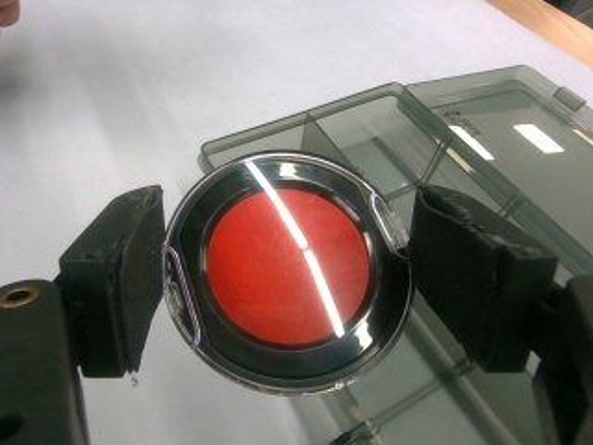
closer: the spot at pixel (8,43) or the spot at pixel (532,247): the spot at pixel (532,247)
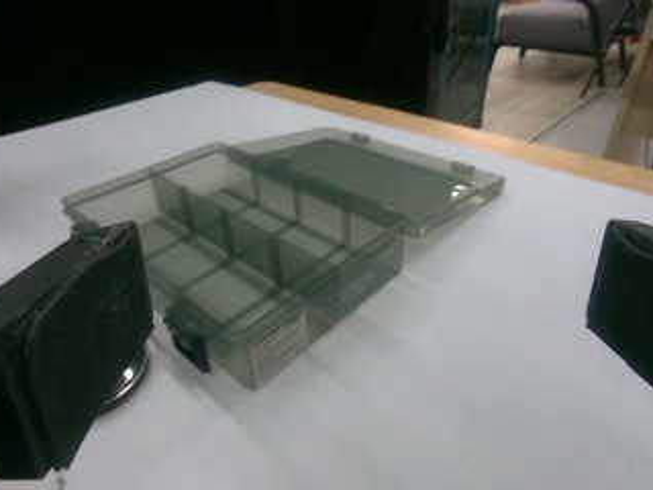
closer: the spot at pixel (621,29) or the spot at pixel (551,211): the spot at pixel (551,211)
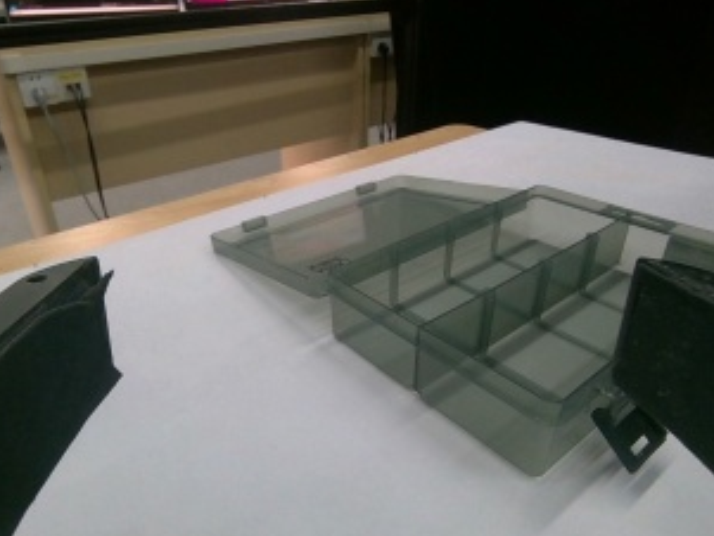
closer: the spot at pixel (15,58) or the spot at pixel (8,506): the spot at pixel (8,506)
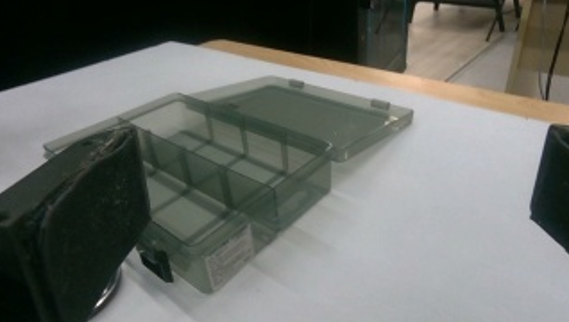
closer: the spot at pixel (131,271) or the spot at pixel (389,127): the spot at pixel (131,271)
